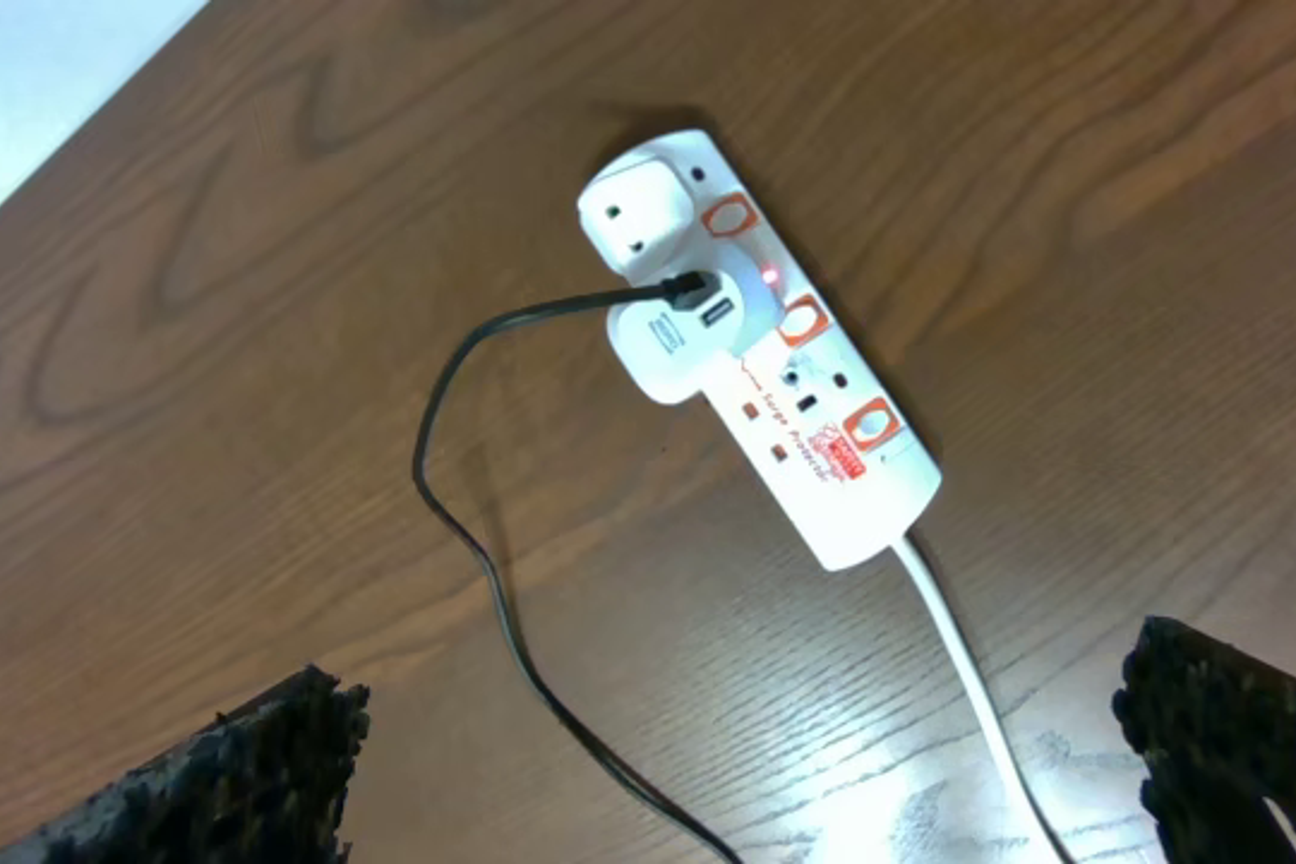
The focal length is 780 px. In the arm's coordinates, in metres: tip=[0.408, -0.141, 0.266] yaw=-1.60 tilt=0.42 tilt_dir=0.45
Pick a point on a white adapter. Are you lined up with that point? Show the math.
White adapter: pixel (757, 349)
Where the gripper would land: (823, 475)
Offset right in the image ≈ -0.030 m
Offset up in the image ≈ 0.054 m
Image right, in the arm's axes = (cos(yaw), sin(yaw)) = (cos(-1.60), sin(-1.60)) = (-0.029, -1.000)
Image up, in the arm's axes = (-sin(yaw), cos(yaw)) = (1.000, -0.029)
Move = offset right · image right + offset up · image up = -0.030 · (-0.029, -1.000) + 0.054 · (1.000, -0.029) = (0.055, 0.028) m
New position = tip + move = (0.408, -0.141) + (0.055, 0.028) = (0.463, -0.113) m
Length of the move = √(0.055² + 0.028²) = 0.062 m
Lined up (within 0.02 m)? 0.062 ≥ 0.02, so no
